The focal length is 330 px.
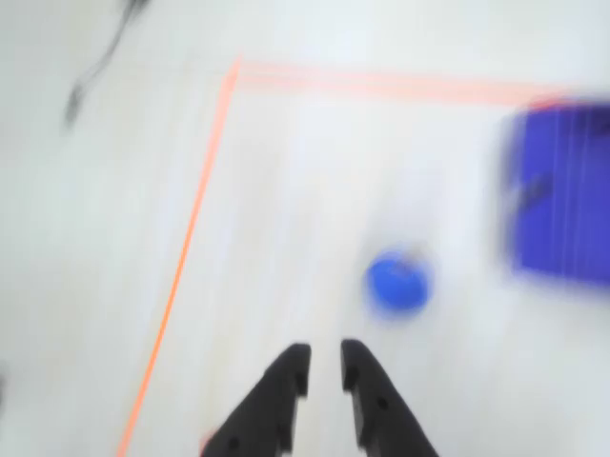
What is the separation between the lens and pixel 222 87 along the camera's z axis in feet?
1.287

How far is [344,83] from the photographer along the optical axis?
33.9 centimetres

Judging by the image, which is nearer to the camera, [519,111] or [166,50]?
[519,111]

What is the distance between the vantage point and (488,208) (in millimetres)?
253

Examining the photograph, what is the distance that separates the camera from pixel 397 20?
328 mm

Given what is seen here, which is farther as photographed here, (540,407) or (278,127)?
(278,127)

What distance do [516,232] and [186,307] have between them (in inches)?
11.93

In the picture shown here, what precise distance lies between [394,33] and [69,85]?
41.0 centimetres

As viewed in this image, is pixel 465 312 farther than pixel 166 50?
No

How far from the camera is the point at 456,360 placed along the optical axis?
0.785 ft

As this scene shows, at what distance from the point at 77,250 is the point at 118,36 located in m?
0.285

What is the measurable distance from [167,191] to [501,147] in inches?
12.98

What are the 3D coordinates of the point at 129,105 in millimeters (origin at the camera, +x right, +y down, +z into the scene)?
(-187, -182, 416)

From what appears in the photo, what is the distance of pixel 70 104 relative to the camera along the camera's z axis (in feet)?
1.427

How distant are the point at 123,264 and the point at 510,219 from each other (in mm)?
378

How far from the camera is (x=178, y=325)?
1.159ft

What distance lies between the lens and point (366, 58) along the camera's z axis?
0.334 metres

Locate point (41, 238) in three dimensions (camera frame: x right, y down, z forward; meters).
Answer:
(-0.290, -0.014, 0.406)

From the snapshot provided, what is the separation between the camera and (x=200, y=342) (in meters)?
0.337

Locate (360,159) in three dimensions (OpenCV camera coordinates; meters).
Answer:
(0.078, -0.085, 0.311)

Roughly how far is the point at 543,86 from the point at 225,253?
0.308m
